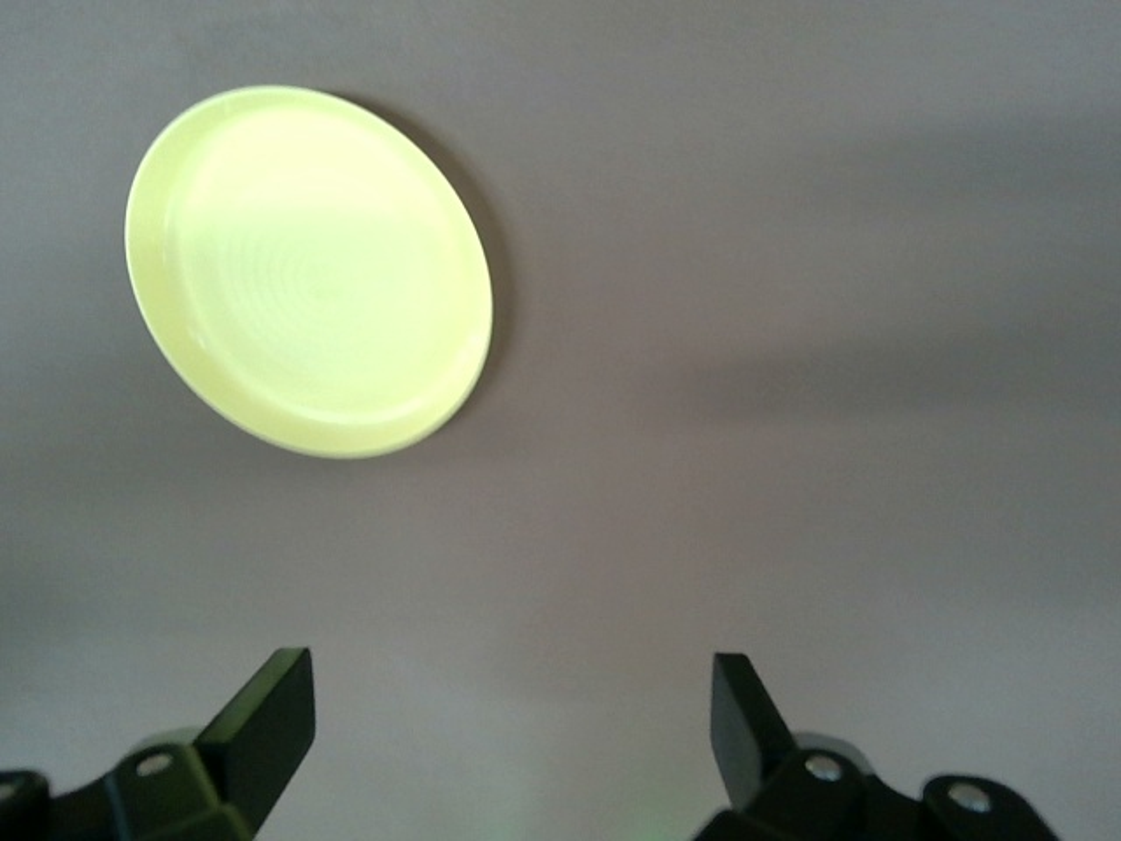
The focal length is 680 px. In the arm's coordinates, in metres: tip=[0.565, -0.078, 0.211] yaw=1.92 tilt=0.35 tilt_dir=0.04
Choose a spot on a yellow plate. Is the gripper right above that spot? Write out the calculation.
Yellow plate: pixel (309, 263)
Where the gripper would land: (582, 361)
Gap right in the image ~ -0.140 m
Gap up in the image ~ 0.051 m
Image right, in the arm's axes = (cos(yaw), sin(yaw)) = (cos(1.92), sin(1.92)) = (-0.342, 0.940)
Image up, in the arm's axes = (-sin(yaw), cos(yaw)) = (-0.940, -0.342)
Move = gap right * image right + gap up * image up = -0.140 * (-0.342, 0.940) + 0.051 * (-0.940, -0.342) = (0.000, -0.149) m
New position = tip + move = (0.565, -0.078) + (0.000, -0.149) = (0.565, -0.227) m
Length of the move = sqrt(0.000**2 + (-0.149)**2) = 0.149 m
Lined up (within 0.02 m)? 0.149 >= 0.02, so no
